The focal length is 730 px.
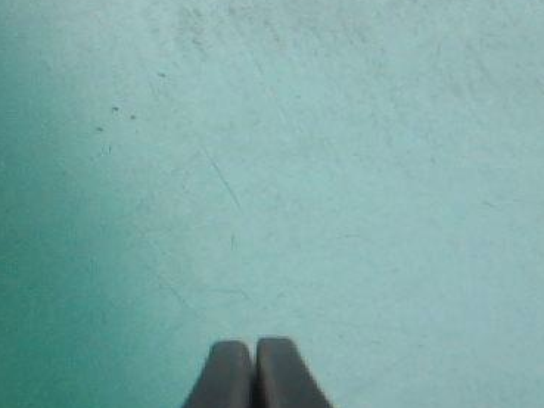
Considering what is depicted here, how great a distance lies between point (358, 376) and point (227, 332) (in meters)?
0.055

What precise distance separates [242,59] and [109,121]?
0.074 m

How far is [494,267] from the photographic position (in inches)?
12.17

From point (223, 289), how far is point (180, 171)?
0.063 meters

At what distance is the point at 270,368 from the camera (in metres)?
0.103

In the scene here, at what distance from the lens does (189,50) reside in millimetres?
371

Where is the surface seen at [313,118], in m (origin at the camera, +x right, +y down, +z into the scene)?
(0.020, -0.041, 0.348)

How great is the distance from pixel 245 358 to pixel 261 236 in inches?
8.28

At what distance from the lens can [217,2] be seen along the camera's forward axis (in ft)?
1.268

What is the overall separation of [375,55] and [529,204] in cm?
10.5

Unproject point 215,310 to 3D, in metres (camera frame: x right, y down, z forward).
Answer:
(-0.023, 0.044, 0.301)

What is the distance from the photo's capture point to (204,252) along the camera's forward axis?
31.5cm

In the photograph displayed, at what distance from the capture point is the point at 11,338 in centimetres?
29.7

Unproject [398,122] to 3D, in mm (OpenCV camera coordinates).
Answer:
(60, -38, 346)

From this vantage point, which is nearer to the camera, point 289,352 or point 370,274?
point 289,352

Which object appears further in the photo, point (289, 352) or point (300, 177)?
point (300, 177)

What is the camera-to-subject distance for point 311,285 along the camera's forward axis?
306 mm

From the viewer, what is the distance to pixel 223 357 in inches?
4.25

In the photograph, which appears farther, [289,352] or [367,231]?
[367,231]

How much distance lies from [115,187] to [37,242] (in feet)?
0.138

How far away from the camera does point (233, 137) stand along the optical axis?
0.344 metres
